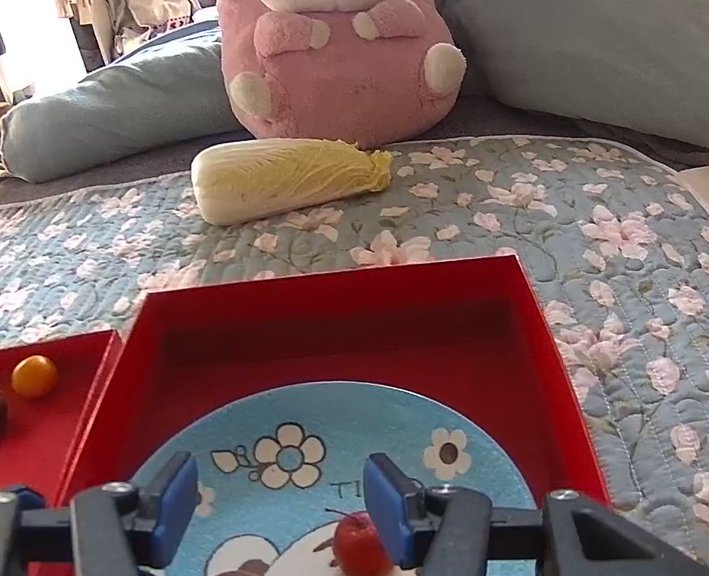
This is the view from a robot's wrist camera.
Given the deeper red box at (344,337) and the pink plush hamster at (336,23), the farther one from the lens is the pink plush hamster.
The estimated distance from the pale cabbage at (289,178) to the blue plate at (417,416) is 31.9 cm.
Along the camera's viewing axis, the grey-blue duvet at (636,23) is 56.2 cm out.
